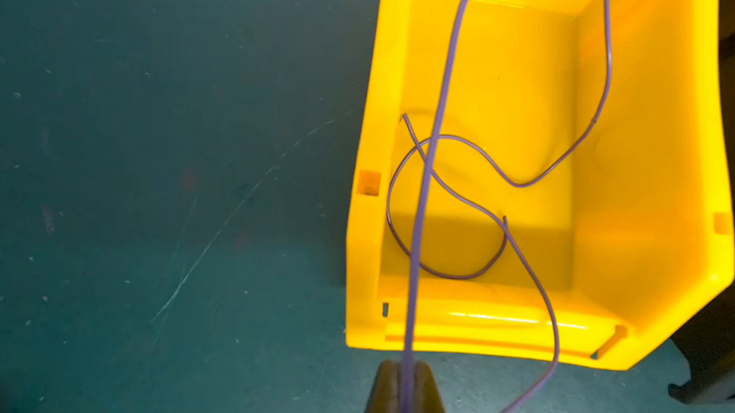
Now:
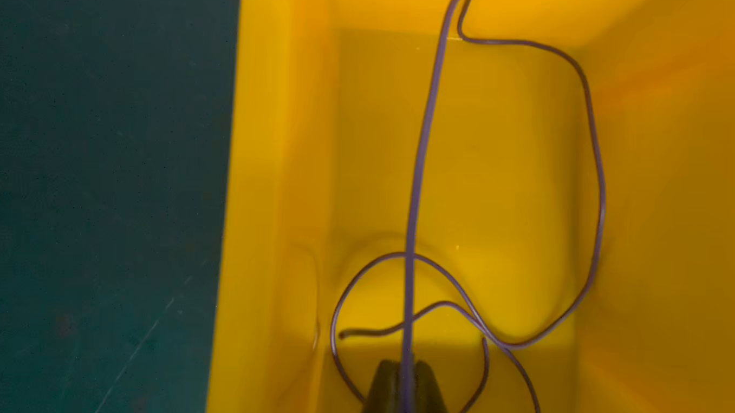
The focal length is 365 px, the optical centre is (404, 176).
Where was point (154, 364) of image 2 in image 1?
[253, 215]
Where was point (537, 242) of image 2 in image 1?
[545, 150]
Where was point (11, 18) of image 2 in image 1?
out of view
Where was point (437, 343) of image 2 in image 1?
[467, 218]
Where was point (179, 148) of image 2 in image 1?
[283, 61]
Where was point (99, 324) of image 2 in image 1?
[215, 182]
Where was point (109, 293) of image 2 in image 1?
[224, 160]
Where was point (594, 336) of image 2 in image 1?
[587, 212]
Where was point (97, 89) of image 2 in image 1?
[228, 15]
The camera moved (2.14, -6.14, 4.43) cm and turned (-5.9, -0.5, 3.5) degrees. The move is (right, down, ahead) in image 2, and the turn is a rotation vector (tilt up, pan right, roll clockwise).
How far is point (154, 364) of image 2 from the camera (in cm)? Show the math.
In image 1: (253, 215)
Lens distortion: small, but non-square pixels can throw off triangulation
Depth ≈ 13.5 cm
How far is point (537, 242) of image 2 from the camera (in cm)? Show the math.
In image 1: (545, 150)
Lens distortion: small
Corrected for the turn = (545, 150) rotated by (5.9, 0.5, -3.5) degrees = (548, 103)
Disparity in y = 103 − 242 = -139 px
Pixels from centre = 103 − 176 = -73 px
Depth = (focal length × move down − pixels from centre × move ahead) / disparity = (365 × (-6.14) − (-73) × 4.43) / (-139) = (-2241.1 − (-323.39)) / (-139) = -1917.71 / (-139) = 13.8 cm
